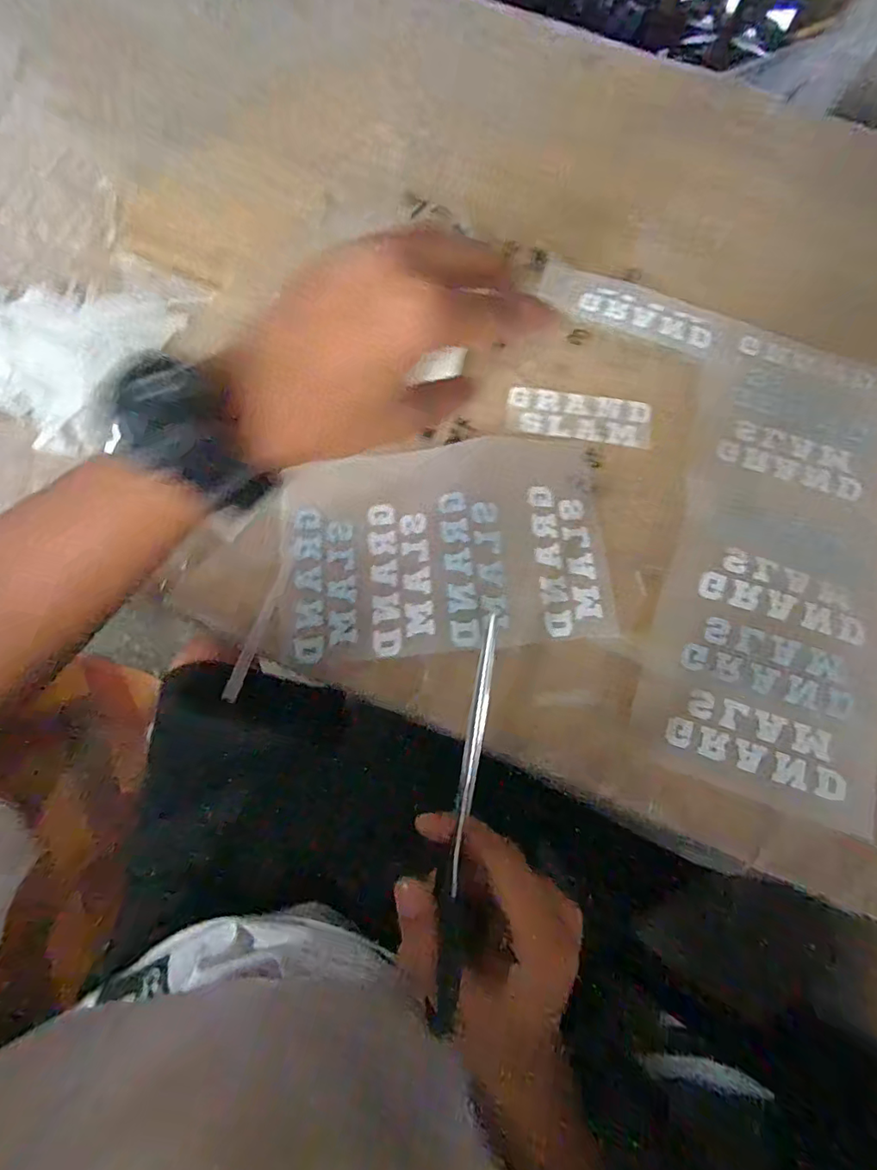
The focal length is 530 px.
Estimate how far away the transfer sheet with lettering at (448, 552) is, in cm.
29.6
